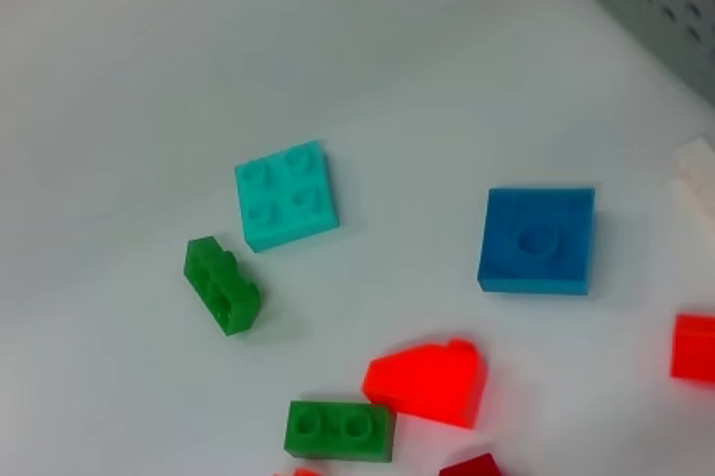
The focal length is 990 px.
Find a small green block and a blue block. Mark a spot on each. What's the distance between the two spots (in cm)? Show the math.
Small green block: pixel (323, 430), depth ≈ 29.8 cm
Blue block: pixel (538, 233), depth ≈ 30.1 cm
Gap across the image ≈ 8.8 cm
Depth gap = 30.1 - 29.8 = 0.3 cm
Total distance = √(gap across the image² + depth gap²) = √(8.8² + 0.3²) = 8.8 cm
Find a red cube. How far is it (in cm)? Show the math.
Location: (702, 340)
Edges: (701, 381), (707, 318)
Size in pixels = √((707 - 701)² + (381 - 318)²) = 63 px
True size ≈ 1.7 cm
Distance = focal length · true size / size in pixels = 990 · 1.7 / 63 = 26.7 cm
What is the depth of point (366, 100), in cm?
35.5
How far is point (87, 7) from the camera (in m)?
0.422
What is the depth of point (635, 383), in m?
0.284
